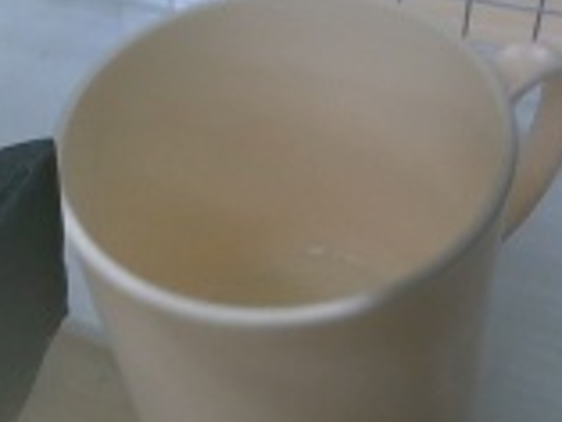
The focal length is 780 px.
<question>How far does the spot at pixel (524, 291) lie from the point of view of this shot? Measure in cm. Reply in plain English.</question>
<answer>From the lens, the spot at pixel (524, 291) is about 21.8 centimetres away.</answer>
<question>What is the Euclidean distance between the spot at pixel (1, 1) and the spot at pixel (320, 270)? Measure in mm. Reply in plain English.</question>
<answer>Between the spot at pixel (1, 1) and the spot at pixel (320, 270), the distance is 203 millimetres.</answer>
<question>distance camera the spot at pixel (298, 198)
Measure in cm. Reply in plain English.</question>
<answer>Looking through the camera, the spot at pixel (298, 198) is about 20.5 centimetres away.</answer>
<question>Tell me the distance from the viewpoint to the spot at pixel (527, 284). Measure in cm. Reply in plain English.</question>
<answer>In camera coordinates, the spot at pixel (527, 284) has a depth of 21.9 centimetres.</answer>
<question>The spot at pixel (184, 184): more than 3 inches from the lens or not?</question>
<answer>yes</answer>
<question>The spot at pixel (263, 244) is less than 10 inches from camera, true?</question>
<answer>yes</answer>
